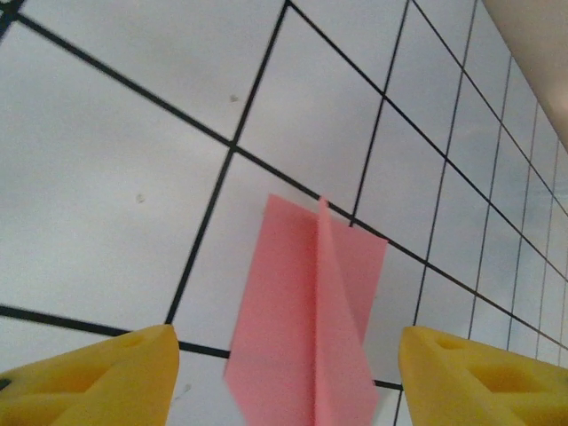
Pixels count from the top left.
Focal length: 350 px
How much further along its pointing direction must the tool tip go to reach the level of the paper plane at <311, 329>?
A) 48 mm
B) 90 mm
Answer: B
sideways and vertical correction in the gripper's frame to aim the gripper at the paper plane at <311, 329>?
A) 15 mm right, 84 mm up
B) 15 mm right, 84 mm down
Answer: B
